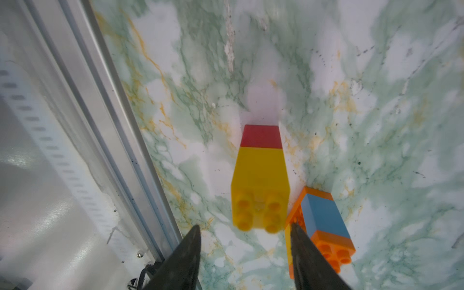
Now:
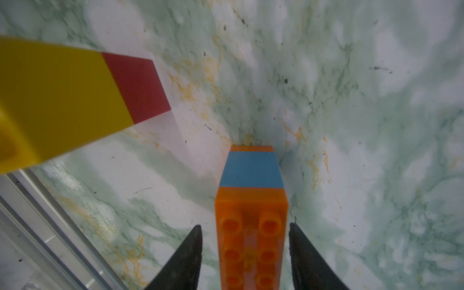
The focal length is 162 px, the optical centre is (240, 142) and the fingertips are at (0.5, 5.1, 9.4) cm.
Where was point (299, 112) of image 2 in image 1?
[357, 181]
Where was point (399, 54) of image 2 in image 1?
[434, 169]
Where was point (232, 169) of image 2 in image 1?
[316, 215]
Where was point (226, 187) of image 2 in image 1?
[320, 231]
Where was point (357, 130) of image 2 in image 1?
[387, 200]
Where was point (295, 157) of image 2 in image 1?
[341, 203]
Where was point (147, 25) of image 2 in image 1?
[286, 106]
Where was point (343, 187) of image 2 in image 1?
[362, 226]
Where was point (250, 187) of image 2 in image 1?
[331, 235]
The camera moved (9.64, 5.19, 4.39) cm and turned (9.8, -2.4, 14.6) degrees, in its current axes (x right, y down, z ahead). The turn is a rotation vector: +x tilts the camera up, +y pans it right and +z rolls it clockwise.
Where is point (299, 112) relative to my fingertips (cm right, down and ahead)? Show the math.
Same point in image 1: (357, 181)
Lens distortion: small
With the camera's turn undone = (357, 181) rotated by (-9.8, 2.4, -14.6) degrees = (383, 178)
Parallax in x = 383 − 299 = 84 px
Pixels from centre = 383 − 240 = 143 px
Depth = (focal length × move right − pixels from centre × move ahead) / parallax = (162 × 9.64 − 143 × 4.39) / 84 = (1561.68 − 627.77) / 84 = 933.91 / 84 = 11.1 cm
Right of the camera ≈ 4.0 cm
Down from the camera ≈ -1.9 cm
From the fingertips = (right, down, depth) − fingertips = (4.0, -1.9, 11.1) − (0.5, 5.1, 9.4) = (3.5, -7.0, 1.7) cm
Is that point where the fingertips would close? no
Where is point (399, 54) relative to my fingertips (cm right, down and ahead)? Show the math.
Same point in image 1: (434, 169)
Lens distortion: small
With the camera's turn undone = (434, 169) rotated by (-9.8, 2.4, -14.6) degrees = (459, 145)
Parallax in y = 145 − 54 = 91 px
Pixels from centre = 145 − 142 = 3 px
Depth = (focal length × move down − pixels from centre × move ahead) / parallax = (162 × 5.19 − 3 × 4.39) / 91 = (840.78 − 13.17) / 91 = 827.61 / 91 = 9.1 cm
Right of the camera ≈ 9.0 cm
Down from the camera ≈ -4.6 cm
From the fingertips = (right, down, depth) − fingertips = (9.0, -4.6, 9.1) − (0.5, 5.1, 9.4) = (8.5, -9.7, -0.3) cm
Is that point where the fingertips would close? no
